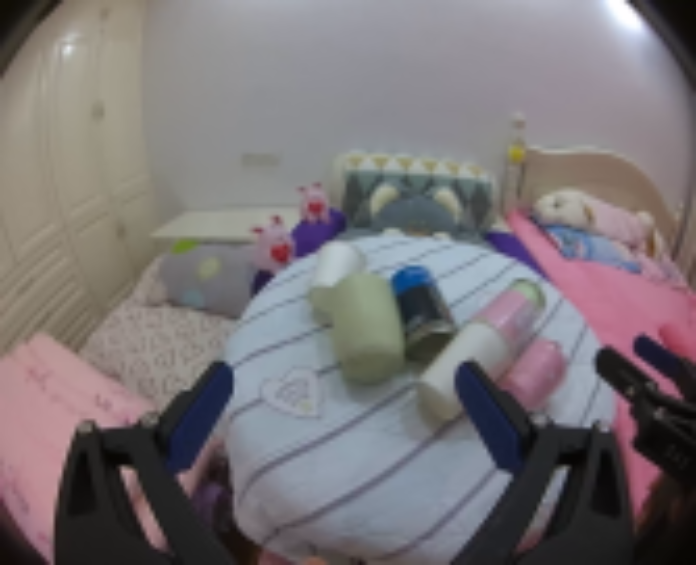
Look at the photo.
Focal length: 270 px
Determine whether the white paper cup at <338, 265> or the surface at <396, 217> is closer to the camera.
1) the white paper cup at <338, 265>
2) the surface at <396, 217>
1) the white paper cup at <338, 265>
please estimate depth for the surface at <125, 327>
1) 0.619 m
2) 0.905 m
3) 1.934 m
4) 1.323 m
2) 0.905 m
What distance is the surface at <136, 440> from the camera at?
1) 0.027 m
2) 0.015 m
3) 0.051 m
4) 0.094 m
3) 0.051 m
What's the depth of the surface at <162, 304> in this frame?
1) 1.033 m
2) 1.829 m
1) 1.033 m
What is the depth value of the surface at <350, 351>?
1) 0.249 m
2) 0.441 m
1) 0.249 m
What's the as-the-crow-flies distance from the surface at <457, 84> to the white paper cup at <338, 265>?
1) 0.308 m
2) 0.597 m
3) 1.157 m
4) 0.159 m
3) 1.157 m
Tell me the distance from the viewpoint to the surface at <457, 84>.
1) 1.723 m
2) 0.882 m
2) 0.882 m
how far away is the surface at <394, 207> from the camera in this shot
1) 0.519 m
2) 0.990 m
2) 0.990 m
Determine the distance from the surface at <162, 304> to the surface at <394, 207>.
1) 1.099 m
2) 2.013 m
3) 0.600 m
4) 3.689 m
1) 1.099 m
